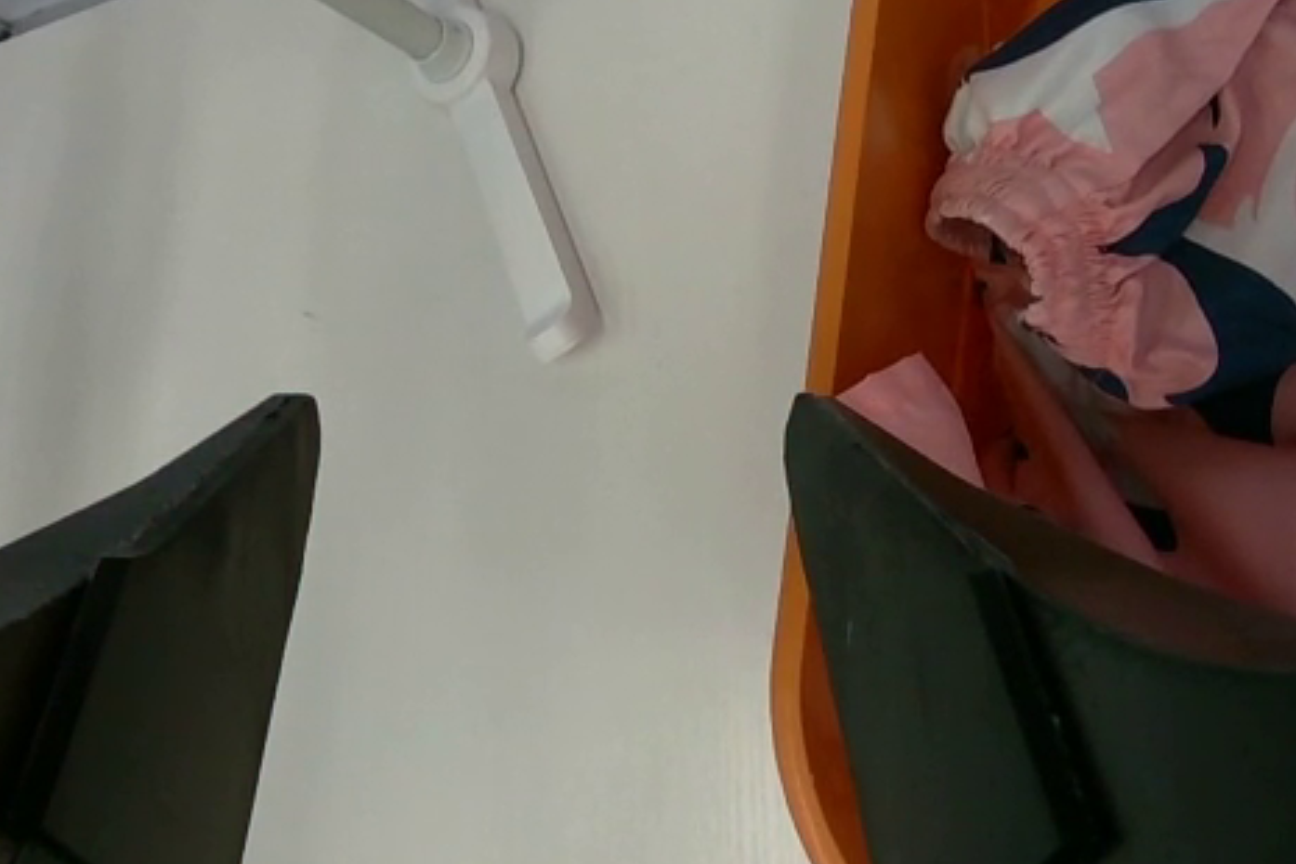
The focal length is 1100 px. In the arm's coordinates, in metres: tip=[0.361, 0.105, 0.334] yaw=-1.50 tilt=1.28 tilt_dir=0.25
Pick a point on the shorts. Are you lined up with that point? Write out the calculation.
Shorts: at (1219, 210)
Where the gripper would land if it went straight down: (1006, 582)
Offset right in the picture ≈ 0.089 m
Offset up in the picture ≈ 0.081 m
Picture right, in the arm's axes = (cos(yaw), sin(yaw)) = (cos(-1.50), sin(-1.50)) = (0.071, -0.997)
Picture up, in the arm's axes = (-sin(yaw), cos(yaw)) = (0.997, 0.071)
Move = offset right × picture right + offset up × picture up = 0.089 × (0.071, -0.997) + 0.081 × (0.997, 0.071) = (0.087, -0.083) m
New position = tip + move = (0.361, 0.105) + (0.087, -0.083) = (0.448, 0.022) m
Distance to move = √(0.087² + (-0.083)²) = 0.120 m
Lined up (within 0.02 m)? 0.120 ≥ 0.02, so no
